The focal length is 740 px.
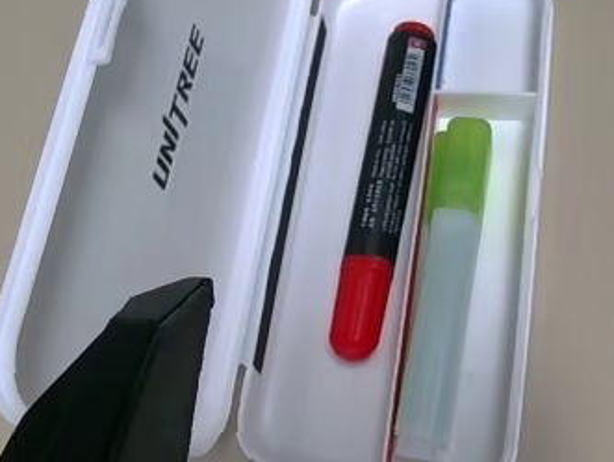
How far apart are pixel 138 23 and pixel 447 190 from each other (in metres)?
0.10

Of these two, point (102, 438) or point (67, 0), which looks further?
point (67, 0)

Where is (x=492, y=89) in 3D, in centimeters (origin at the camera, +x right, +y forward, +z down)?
(6.7, 26.5, -5.1)

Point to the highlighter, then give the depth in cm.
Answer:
(451, 286), 22.6 cm

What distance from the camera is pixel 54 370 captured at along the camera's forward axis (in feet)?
0.58

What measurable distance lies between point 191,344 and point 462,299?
0.440ft

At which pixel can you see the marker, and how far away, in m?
(381,192), 0.247 m

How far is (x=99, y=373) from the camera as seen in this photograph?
3.63 inches

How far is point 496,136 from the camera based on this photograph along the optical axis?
10.18 inches

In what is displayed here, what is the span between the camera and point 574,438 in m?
0.21

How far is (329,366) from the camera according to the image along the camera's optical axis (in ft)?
0.79

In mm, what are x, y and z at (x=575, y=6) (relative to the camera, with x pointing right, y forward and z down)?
(101, 273, -84)

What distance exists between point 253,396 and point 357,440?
0.120ft

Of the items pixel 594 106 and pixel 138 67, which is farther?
pixel 594 106

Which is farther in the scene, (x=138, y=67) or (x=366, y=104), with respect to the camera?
(x=366, y=104)

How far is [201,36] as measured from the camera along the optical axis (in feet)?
0.78

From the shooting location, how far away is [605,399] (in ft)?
0.71

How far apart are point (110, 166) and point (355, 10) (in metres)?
0.14

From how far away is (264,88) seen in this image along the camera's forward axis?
267mm
